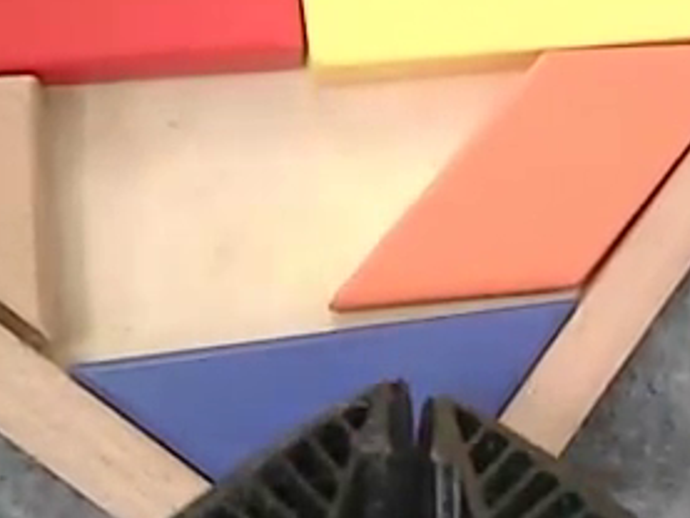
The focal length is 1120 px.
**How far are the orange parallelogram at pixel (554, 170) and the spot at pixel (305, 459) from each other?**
roughly 63 mm

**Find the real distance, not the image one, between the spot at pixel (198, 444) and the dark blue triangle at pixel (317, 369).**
About 18 mm apart.

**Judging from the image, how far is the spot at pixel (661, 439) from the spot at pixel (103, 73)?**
Close to 95 mm.

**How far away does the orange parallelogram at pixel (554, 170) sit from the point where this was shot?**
Estimated at 159 mm.

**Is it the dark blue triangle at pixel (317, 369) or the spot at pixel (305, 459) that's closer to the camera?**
The nearer one is the spot at pixel (305, 459).

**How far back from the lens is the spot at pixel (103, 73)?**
Somewhere near 158 mm.

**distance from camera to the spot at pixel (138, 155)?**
I'd estimate 161 mm.

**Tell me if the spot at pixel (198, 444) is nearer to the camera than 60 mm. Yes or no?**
No.

